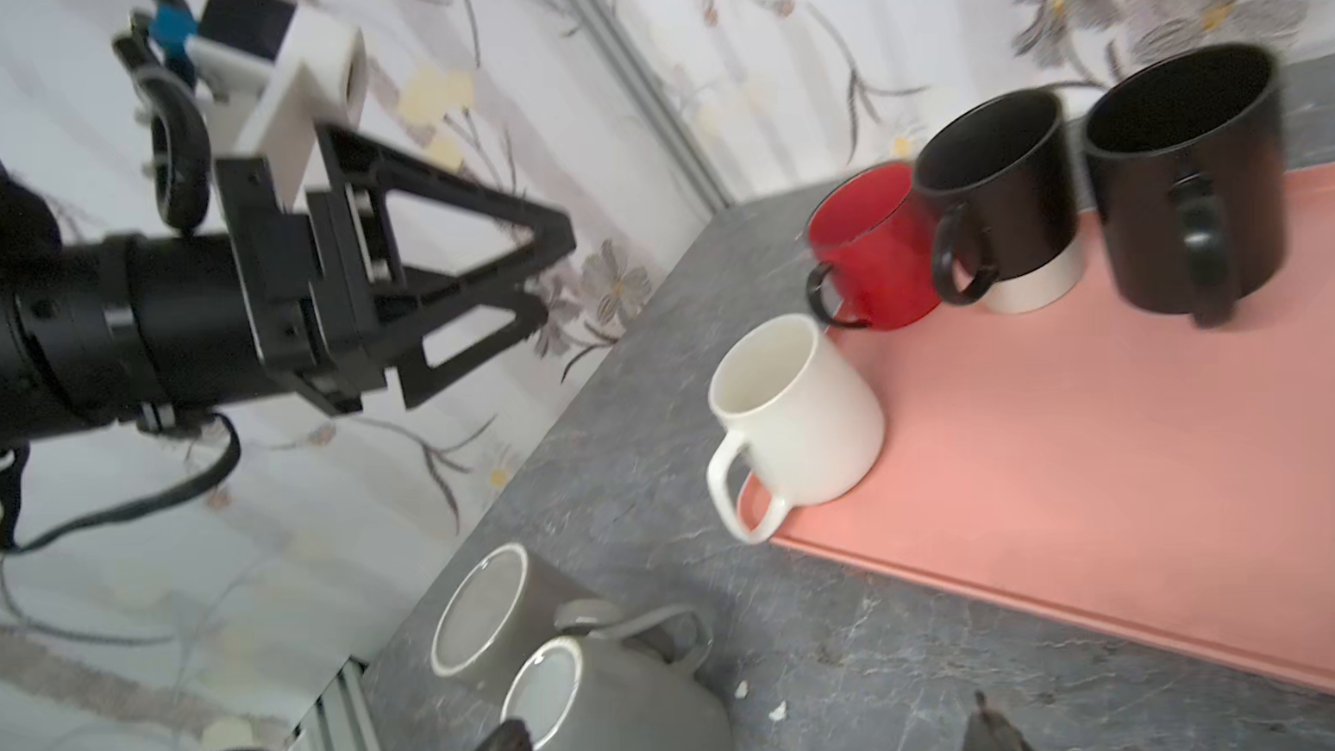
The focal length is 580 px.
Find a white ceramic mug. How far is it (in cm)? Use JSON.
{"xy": [794, 405], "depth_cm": 33.5}
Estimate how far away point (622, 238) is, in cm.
81.4
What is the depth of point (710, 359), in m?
0.598
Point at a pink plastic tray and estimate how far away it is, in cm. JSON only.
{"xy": [1266, 495], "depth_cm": 24.7}
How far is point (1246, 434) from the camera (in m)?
0.265
